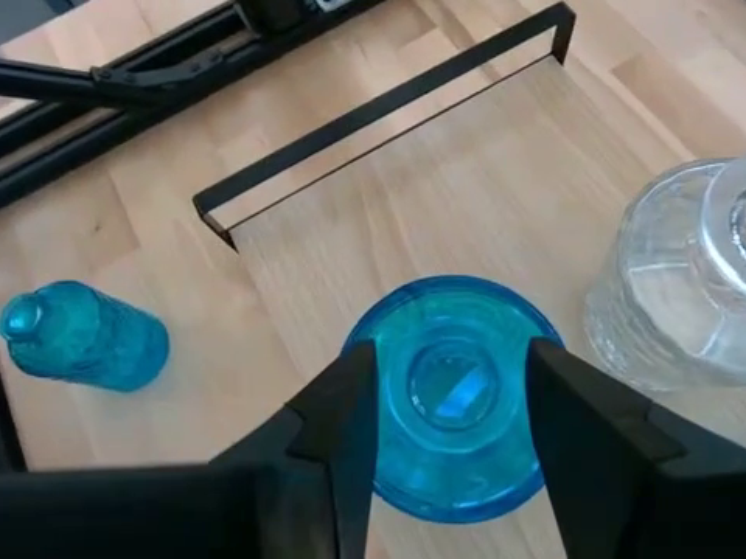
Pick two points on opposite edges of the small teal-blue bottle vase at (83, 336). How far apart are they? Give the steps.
Actual size ≈ 6.2 cm
Endpoints: (75, 382), (92, 287)
Size in the image = √((92 − 75)² + (382 − 287)²) = 97 px
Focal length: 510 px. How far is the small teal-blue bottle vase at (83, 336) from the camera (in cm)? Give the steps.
Distance from the camera = focal length × actual size / size in the image = 510 × 6.2 / 97 = 32.6 cm
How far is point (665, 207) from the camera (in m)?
0.156
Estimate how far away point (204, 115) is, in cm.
45.9
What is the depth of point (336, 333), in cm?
23.1
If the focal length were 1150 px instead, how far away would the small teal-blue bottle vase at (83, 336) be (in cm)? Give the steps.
Distance from the camera = focal length × actual size / size in the image = 1150 × 6.2 / 97 = 73.5 cm
